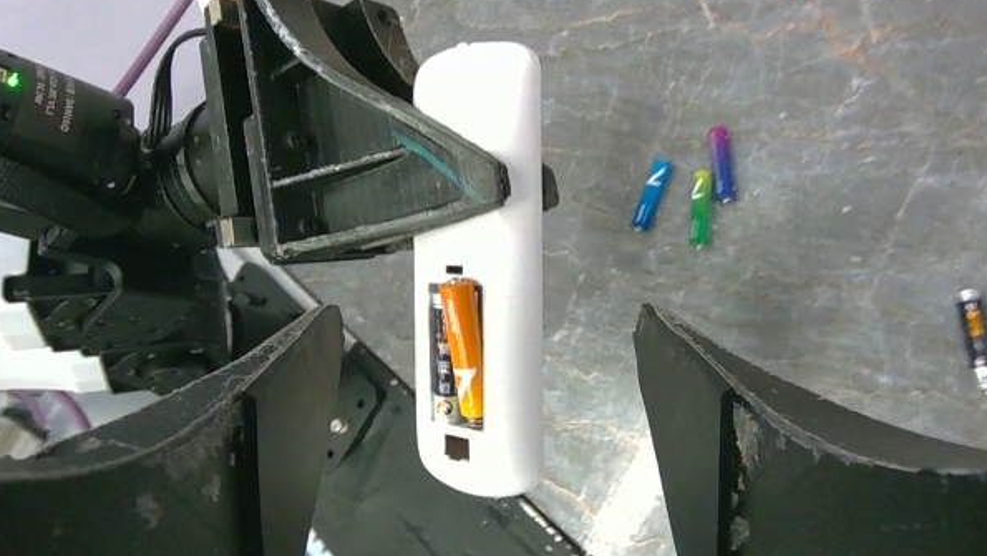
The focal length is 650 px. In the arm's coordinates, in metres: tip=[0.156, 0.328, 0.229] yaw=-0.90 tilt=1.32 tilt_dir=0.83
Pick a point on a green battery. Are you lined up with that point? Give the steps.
Green battery: at (704, 180)
Where the gripper would land if lowered vertically: (724, 417)
Offset right in the picture ~ 0.011 m (measured in the arm's xy plane; from this camera angle, the point appears left of the landing spot)
Offset up in the picture ~ 0.123 m
Picture right, in the arm's axes = (cos(yaw), sin(yaw)) = (cos(-0.90), sin(-0.90)) = (0.622, -0.783)
Picture up, in the arm's axes = (-sin(yaw), cos(yaw)) = (0.783, 0.622)
Move = offset right * picture right + offset up * picture up = 0.011 * (0.622, -0.783) + 0.123 * (0.783, 0.622) = (0.103, 0.068) m
New position = tip + move = (0.156, 0.328) + (0.103, 0.068) = (0.259, 0.396) m
Distance to move = sqrt(0.103**2 + 0.068**2) = 0.123 m
Lined up (within 0.02 m)? 0.123 >= 0.02, so no
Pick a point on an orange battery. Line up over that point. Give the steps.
Orange battery: at (460, 292)
Where the gripper would land if lowered vertically: (724, 417)
Offset right in the picture ~ -0.027 m
Offset up in the picture ~ 0.019 m
Picture right, in the arm's axes = (cos(yaw), sin(yaw)) = (cos(-0.90), sin(-0.90)) = (0.622, -0.783)
Picture up, in the arm's axes = (-sin(yaw), cos(yaw)) = (0.783, 0.622)
Move = offset right * picture right + offset up * picture up = -0.027 * (0.622, -0.783) + 0.019 * (0.783, 0.622) = (-0.002, 0.033) m
New position = tip + move = (0.156, 0.328) + (-0.002, 0.033) = (0.154, 0.361) m
Distance to move = sqrt((-0.002)**2 + 0.033**2) = 0.033 m
Lined up before moving (within 0.02 m)? 0.033 >= 0.02, so no
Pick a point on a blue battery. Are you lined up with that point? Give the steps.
Blue battery: at (659, 176)
Where the gripper would land if lowered vertically: (724, 417)
Offset right in the picture ~ -0.014 m
Offset up in the picture ~ 0.132 m
Picture right, in the arm's axes = (cos(yaw), sin(yaw)) = (cos(-0.90), sin(-0.90)) = (0.622, -0.783)
Picture up, in the arm's axes = (-sin(yaw), cos(yaw)) = (0.783, 0.622)
Move = offset right * picture right + offset up * picture up = -0.014 * (0.622, -0.783) + 0.132 * (0.783, 0.622) = (0.095, 0.093) m
New position = tip + move = (0.156, 0.328) + (0.095, 0.093) = (0.251, 0.421) m
Distance to move = sqrt(0.095**2 + 0.093**2) = 0.133 m
Lined up (within 0.02 m)? 0.133 >= 0.02, so no
